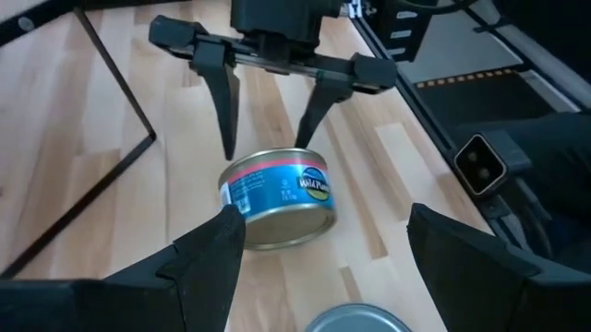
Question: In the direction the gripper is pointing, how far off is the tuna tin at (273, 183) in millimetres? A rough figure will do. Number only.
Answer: 76

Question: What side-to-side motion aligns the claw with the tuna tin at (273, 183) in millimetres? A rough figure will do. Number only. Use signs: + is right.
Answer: -26

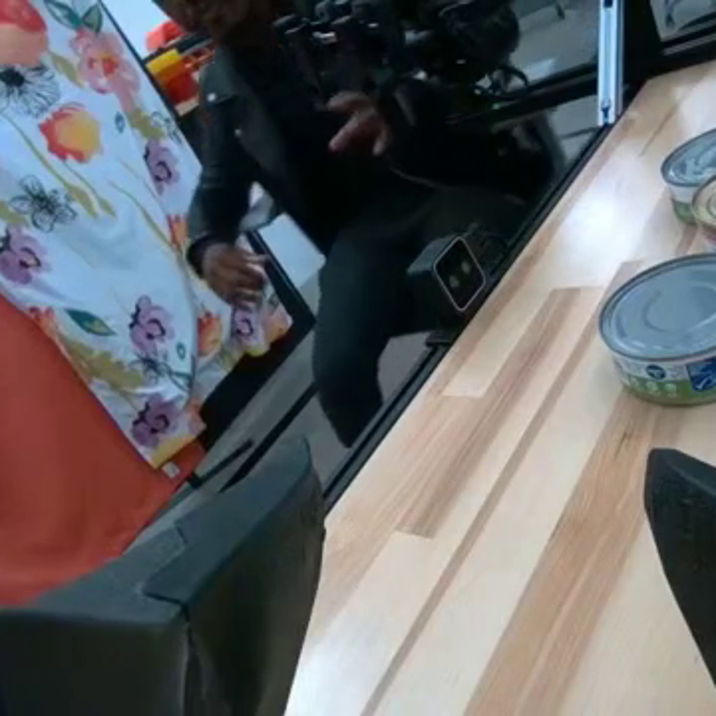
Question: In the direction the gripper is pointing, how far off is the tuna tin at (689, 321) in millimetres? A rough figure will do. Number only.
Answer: 189

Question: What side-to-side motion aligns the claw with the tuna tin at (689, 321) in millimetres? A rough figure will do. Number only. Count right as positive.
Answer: 107

